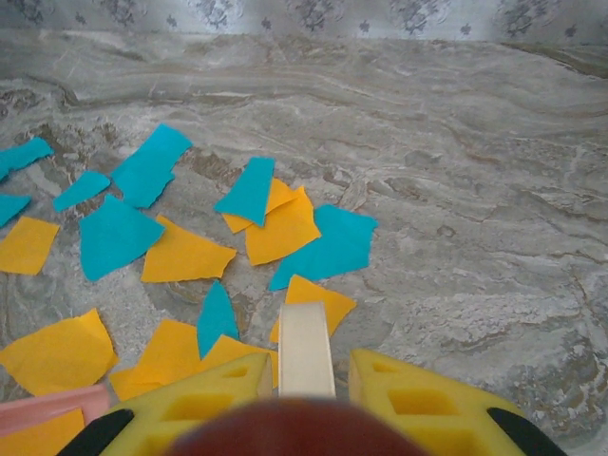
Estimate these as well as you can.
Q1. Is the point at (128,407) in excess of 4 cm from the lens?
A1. yep

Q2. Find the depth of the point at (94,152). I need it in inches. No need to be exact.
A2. approximately 14 in

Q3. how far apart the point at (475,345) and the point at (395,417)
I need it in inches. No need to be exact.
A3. approximately 9 in

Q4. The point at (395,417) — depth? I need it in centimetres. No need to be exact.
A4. approximately 6 cm

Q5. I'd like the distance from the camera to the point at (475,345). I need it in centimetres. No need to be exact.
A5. approximately 26 cm

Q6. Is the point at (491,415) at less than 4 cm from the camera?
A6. nope

